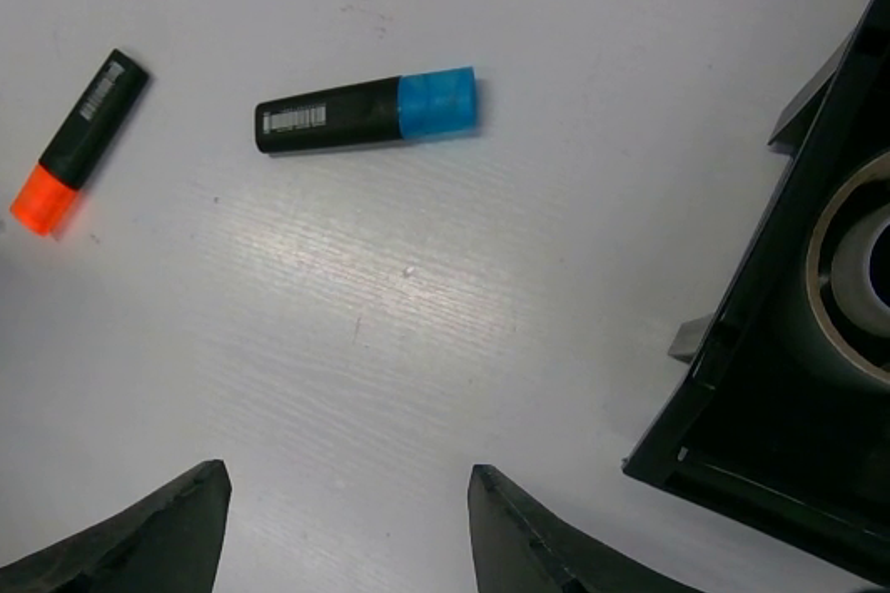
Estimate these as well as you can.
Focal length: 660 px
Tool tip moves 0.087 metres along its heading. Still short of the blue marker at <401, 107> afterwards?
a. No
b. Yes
b
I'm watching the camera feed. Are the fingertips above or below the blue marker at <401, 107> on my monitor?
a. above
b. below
b
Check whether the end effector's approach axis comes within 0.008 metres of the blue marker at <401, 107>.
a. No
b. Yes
a
